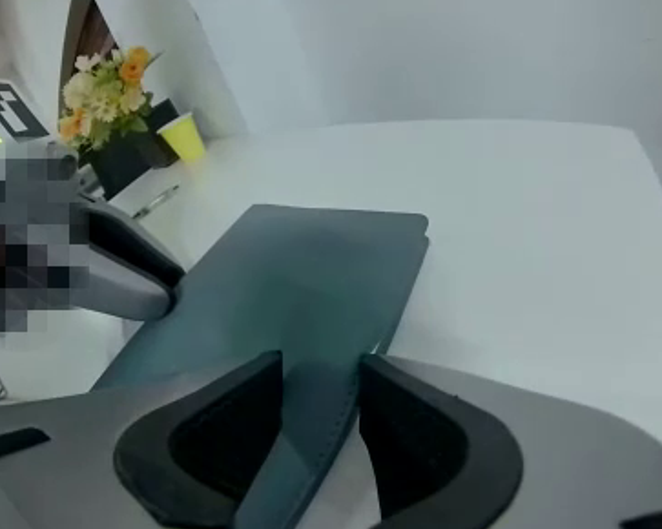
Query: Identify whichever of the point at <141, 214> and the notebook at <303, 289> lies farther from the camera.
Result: point at <141, 214>
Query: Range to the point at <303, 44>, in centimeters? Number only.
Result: 41.5
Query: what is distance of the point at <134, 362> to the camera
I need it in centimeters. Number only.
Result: 14.9
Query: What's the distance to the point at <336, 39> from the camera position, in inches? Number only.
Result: 15.2
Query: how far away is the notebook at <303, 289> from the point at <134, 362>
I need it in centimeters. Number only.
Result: 11.9
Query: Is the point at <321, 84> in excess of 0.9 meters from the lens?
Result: No.
